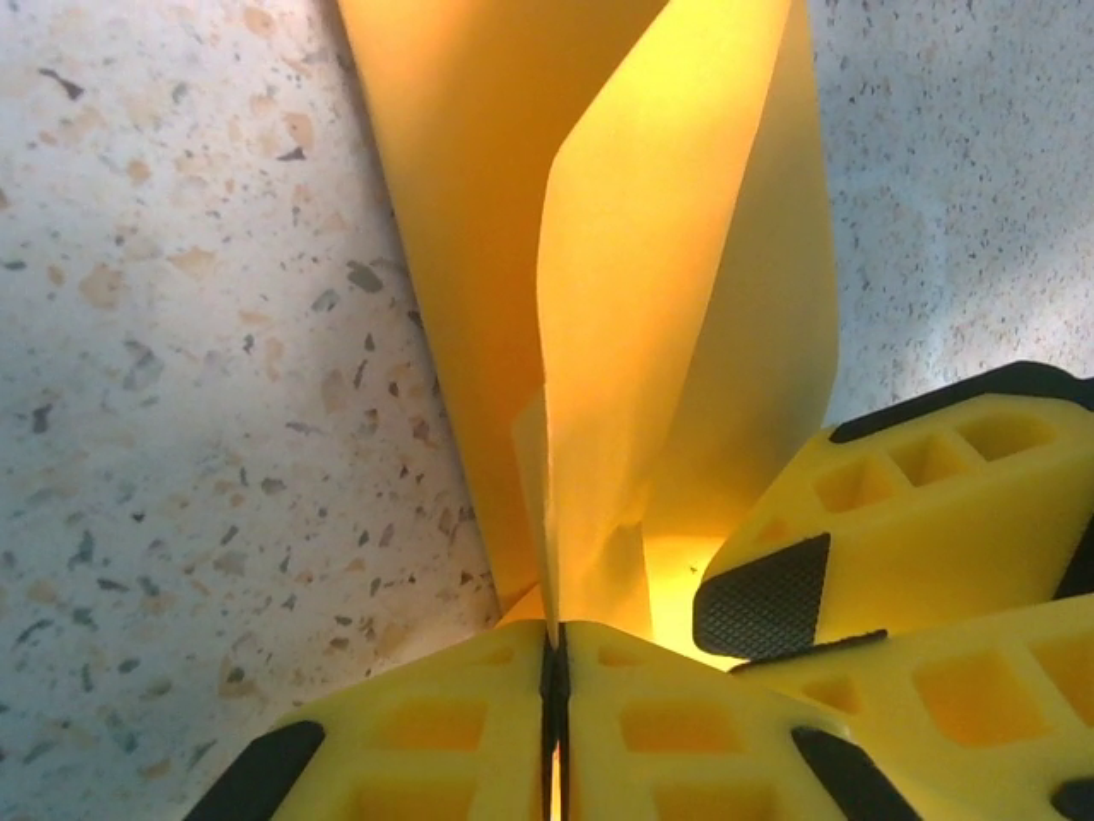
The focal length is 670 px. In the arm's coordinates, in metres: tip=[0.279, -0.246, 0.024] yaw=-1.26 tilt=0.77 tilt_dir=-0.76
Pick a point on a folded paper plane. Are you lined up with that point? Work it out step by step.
Folded paper plane: pixel (665, 310)
Going straight down, the gripper lands at: (500, 621)
Offset right in the image: about 0.031 m
Offset up in the image: about 0.048 m
Image right, in the arm's axes = (cos(yaw), sin(yaw)) = (cos(-1.26), sin(-1.26)) = (0.306, -0.952)
Image up, in the arm's axes = (-sin(yaw), cos(yaw)) = (0.952, 0.306)
Move = offset right * image right + offset up * image up = 0.031 * (0.306, -0.952) + 0.048 * (0.952, 0.306) = (0.055, -0.015) m
New position = tip + move = (0.279, -0.246) + (0.055, -0.015) = (0.334, -0.261) m
Distance to move = sqrt(0.055^2 + (-0.015)^2) = 0.057 m
Lined up (within 0.02 m)? 0.057 >= 0.02, so no
